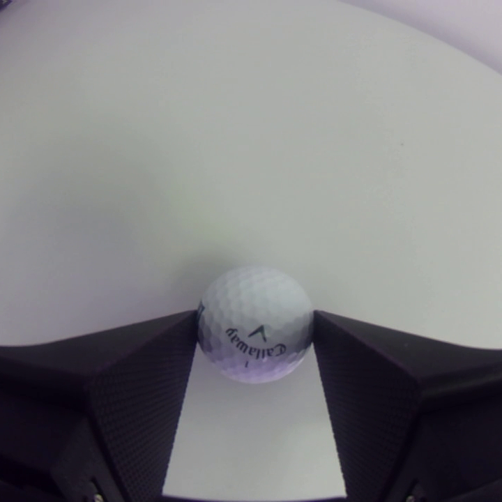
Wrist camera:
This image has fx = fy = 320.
The width of the golf ball seen at column 255, row 323 is 5 centimetres.
